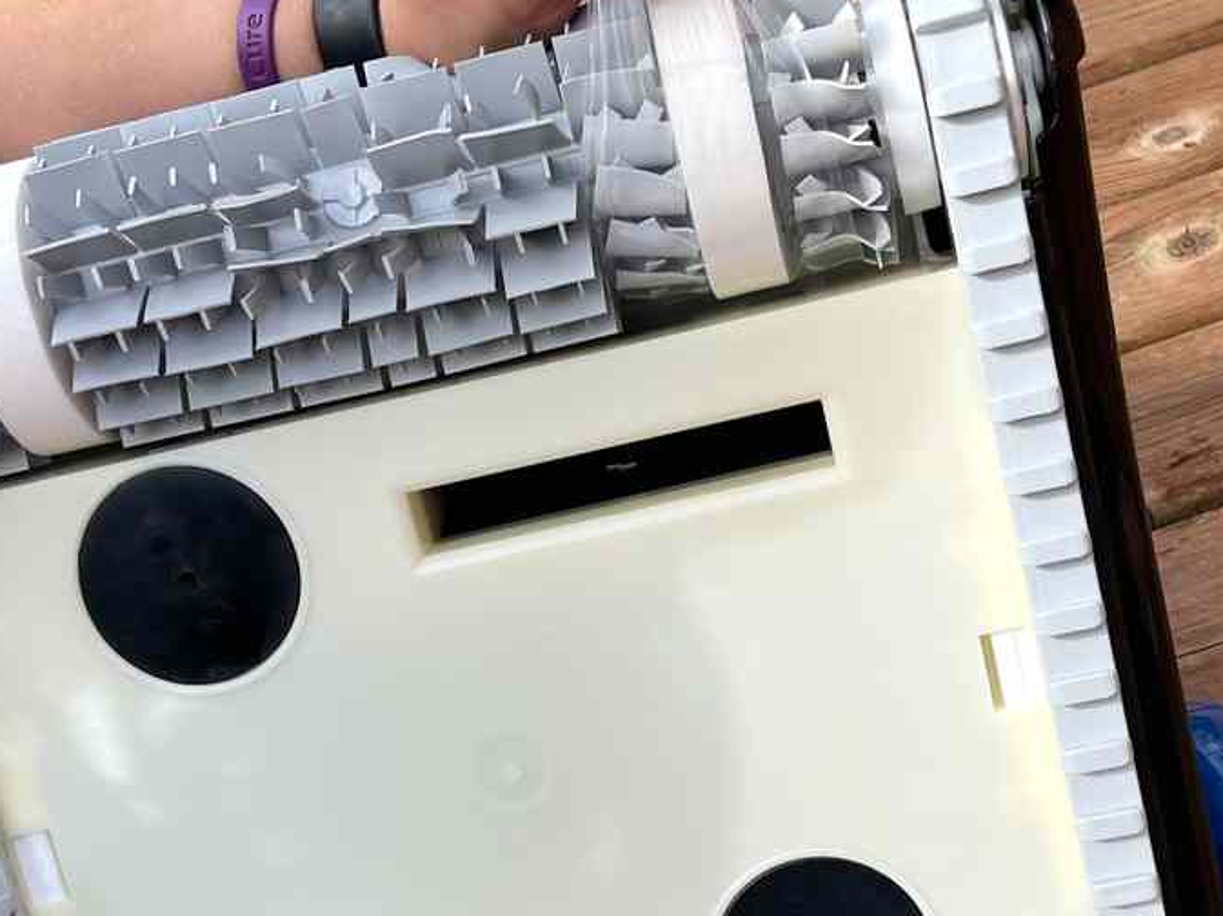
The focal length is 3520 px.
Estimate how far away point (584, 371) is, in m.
1.058
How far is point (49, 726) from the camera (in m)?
1.110
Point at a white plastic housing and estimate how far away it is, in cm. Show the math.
Location: (533, 742)
Endpoints: (35, 889), (1024, 611)
Apparent span = sqrt((1024 - 35)^2 + (889 - 611)^2) = 1027 px
Real span: about 32.0 cm
Distance from the camera = focal length * real span / apparent span = 3520 * 32.0 / 1027 = 109.7 cm
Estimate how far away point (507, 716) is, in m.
1.091
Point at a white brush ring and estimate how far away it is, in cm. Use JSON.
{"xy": [724, 140], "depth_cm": 100.1}
